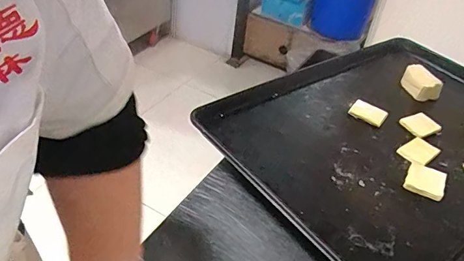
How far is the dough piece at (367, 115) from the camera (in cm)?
73.2
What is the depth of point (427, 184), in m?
0.61
